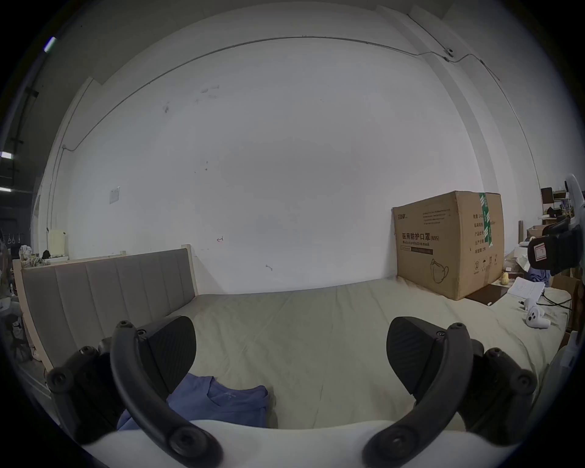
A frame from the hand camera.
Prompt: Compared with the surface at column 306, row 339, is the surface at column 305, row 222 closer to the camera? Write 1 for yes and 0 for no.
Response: 0

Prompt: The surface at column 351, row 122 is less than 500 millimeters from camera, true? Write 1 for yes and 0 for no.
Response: 0

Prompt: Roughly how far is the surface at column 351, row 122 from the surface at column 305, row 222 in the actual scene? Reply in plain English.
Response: The Euclidean distance from the surface at column 351, row 122 to the surface at column 305, row 222 measures 893 millimeters.

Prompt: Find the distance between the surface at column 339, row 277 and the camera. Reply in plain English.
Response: The surface at column 339, row 277 sits 1146 millimeters from the camera.

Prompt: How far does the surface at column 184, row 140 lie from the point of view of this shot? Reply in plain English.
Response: Looking through the camera, the surface at column 184, row 140 is about 1168 millimeters away.

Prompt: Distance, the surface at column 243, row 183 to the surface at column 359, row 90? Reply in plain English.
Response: The distance from the surface at column 243, row 183 to the surface at column 359, row 90 is 1331 millimeters.

